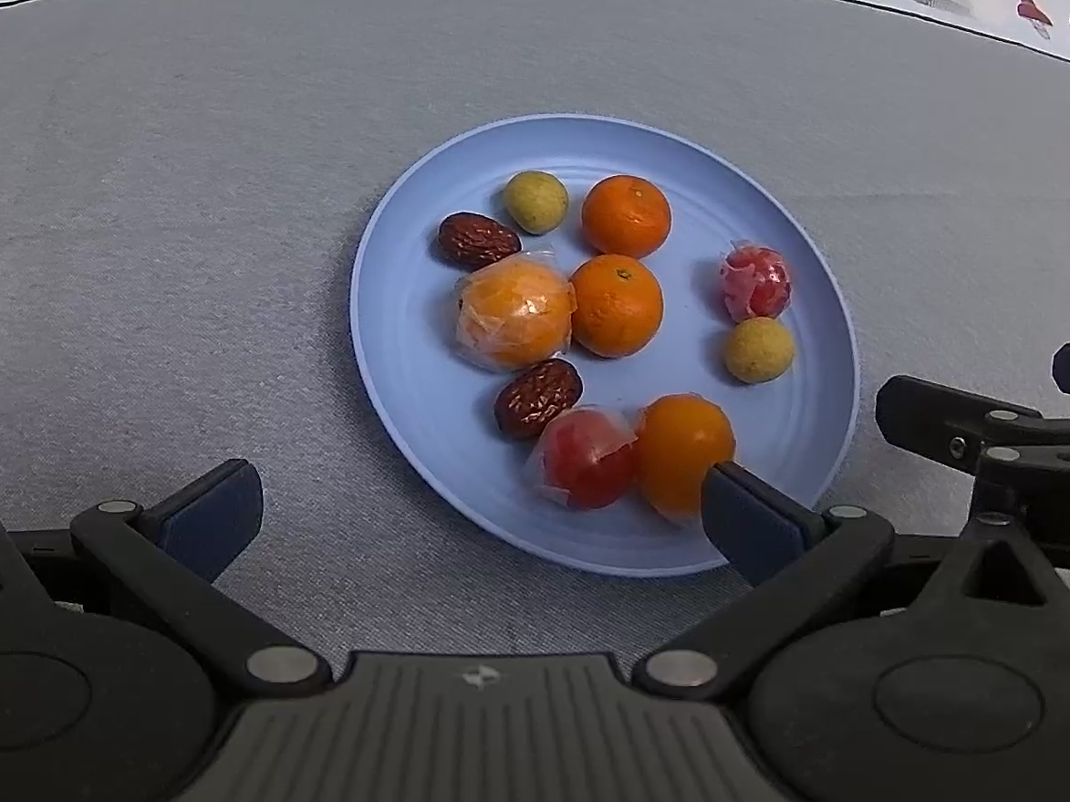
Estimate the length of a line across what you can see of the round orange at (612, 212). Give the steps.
Actual span ≈ 3.8 cm
Edge pixels: (581, 208), (670, 222)
Apparent span = √((670 - 581)² + (222 - 208)²) = 90 px
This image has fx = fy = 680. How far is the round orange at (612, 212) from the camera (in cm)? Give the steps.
Distance from the camera = focal length · actual span / apparent span = 680 · 3.8 / 90 = 28.7 cm
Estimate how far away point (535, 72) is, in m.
0.352
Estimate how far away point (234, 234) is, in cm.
26.9
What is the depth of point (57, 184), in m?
0.270
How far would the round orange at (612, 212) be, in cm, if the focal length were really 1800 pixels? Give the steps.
Distance from the camera = focal length · actual span / apparent span = 1800 · 3.8 / 90 = 76.0 cm
